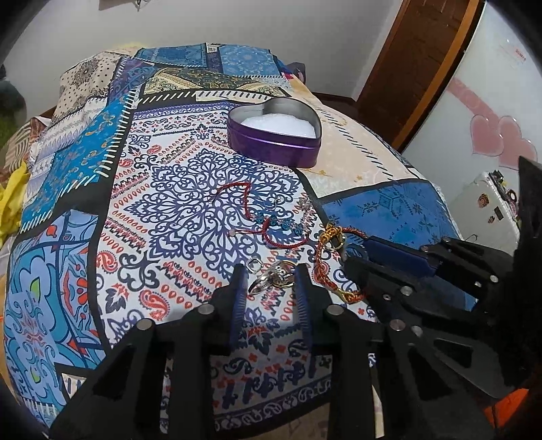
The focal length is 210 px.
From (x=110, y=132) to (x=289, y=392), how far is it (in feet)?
0.948

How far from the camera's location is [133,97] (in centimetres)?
20.9

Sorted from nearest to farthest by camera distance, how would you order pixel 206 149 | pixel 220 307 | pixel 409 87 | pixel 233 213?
pixel 220 307, pixel 233 213, pixel 206 149, pixel 409 87

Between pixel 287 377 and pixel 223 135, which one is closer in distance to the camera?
pixel 287 377

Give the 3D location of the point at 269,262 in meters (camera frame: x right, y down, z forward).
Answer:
(-0.002, 0.029, 0.136)

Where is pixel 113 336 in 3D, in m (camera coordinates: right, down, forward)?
(-0.081, 0.061, 0.070)

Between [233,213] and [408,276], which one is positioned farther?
[233,213]

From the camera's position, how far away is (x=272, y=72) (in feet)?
1.869

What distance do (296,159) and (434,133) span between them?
1.130m

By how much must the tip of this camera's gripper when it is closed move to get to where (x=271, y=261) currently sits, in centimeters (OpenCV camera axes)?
(0.0, -0.6, 0.6)

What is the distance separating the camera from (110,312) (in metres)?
0.075

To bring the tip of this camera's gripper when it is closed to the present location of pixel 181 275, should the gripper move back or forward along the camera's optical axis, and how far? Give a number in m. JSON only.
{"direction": "back", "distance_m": 0.024}

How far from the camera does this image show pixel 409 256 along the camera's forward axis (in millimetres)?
118

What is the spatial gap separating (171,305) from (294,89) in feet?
2.190

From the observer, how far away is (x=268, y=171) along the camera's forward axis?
18.5cm

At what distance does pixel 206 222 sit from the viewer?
0.143 meters

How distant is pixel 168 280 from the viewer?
3.92 inches

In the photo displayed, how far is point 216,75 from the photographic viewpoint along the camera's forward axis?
28.5 centimetres

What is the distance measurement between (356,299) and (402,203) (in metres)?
0.115

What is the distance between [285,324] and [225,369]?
0.044m

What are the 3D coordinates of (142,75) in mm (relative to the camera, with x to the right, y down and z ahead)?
(-256, -282, 278)

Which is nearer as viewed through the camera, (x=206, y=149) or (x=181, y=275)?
(x=181, y=275)

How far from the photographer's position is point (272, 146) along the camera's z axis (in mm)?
183

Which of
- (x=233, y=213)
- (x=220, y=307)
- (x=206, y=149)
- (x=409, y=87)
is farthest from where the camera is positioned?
(x=409, y=87)

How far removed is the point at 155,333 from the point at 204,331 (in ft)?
0.065

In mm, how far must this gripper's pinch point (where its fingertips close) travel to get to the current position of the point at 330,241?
53

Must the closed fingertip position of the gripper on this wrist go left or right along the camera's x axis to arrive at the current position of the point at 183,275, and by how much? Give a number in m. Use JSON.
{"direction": "left", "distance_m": 0.049}
